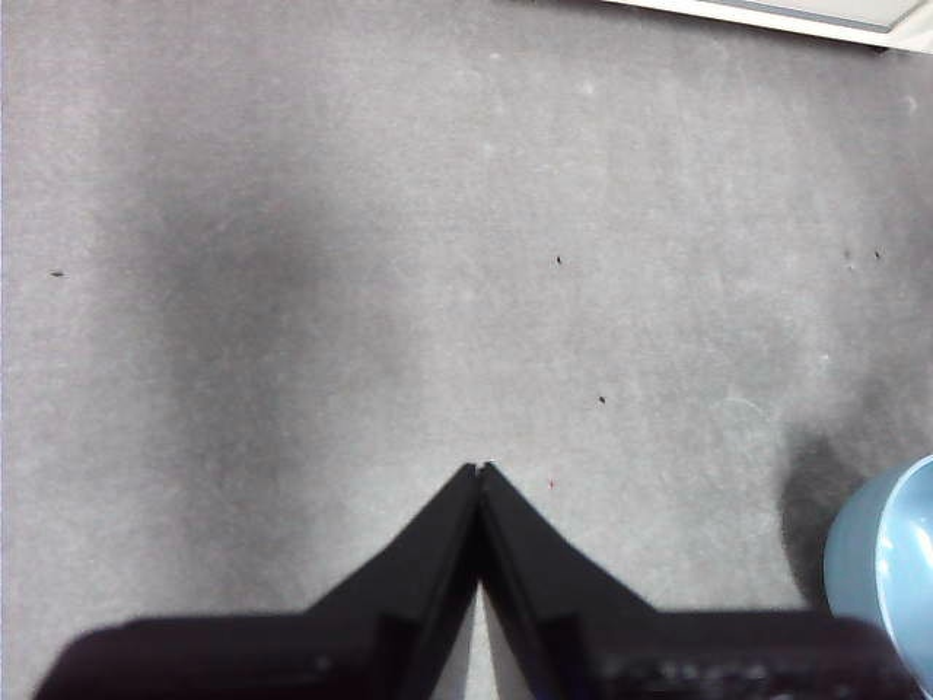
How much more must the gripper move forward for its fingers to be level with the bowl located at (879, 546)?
About 4.7 in
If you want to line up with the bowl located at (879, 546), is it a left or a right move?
Right
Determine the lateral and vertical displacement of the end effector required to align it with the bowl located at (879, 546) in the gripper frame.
Right: 6.7 in and down: 4.1 in
